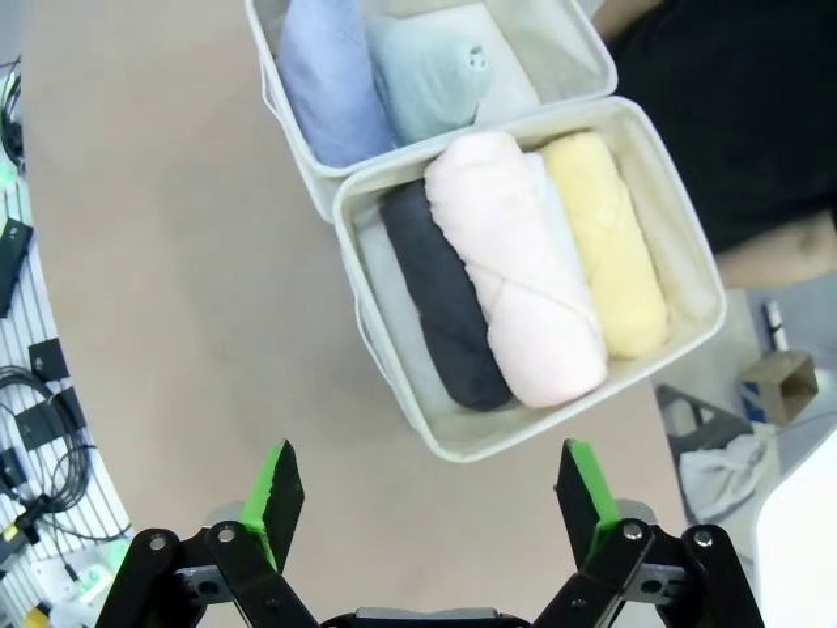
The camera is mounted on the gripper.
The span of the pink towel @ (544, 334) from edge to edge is 2.8 inches.
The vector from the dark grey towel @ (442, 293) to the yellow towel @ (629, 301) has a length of 7.0 inches.
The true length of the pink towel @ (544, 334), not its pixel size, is 8.2 inches.
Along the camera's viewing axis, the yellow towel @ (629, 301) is 16.3 inches out.
